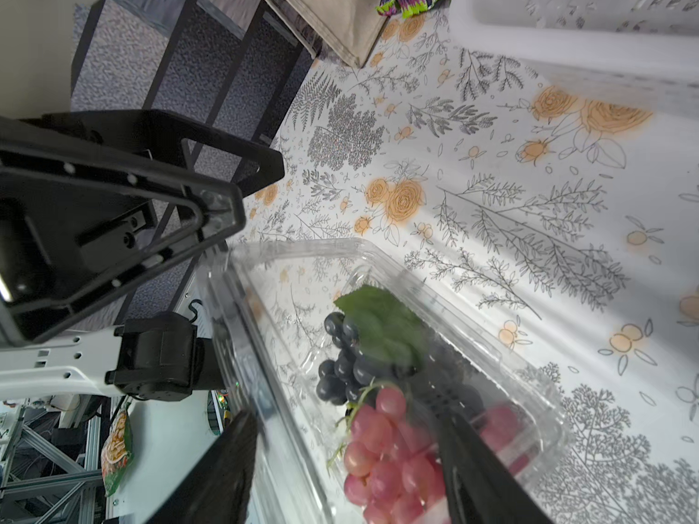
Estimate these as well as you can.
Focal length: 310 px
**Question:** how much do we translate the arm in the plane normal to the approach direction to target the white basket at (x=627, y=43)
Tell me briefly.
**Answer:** Just 0.111 m right and 0.101 m up.

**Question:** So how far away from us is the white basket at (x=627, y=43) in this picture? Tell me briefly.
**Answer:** About 0.123 m from the camera.

